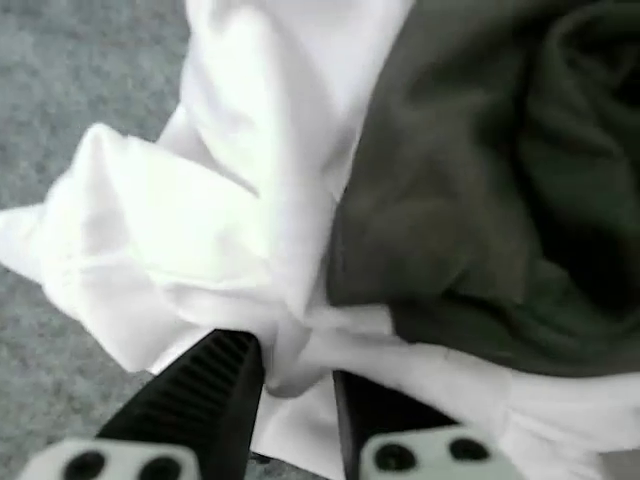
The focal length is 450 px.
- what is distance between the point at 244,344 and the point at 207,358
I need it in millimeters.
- 10 mm
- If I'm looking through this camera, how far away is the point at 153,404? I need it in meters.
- 0.087 m
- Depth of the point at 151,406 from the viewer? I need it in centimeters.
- 8.6 cm
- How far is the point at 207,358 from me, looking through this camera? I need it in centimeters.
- 10.1 cm
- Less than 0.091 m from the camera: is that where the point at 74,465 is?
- yes
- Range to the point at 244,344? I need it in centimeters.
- 10.8 cm
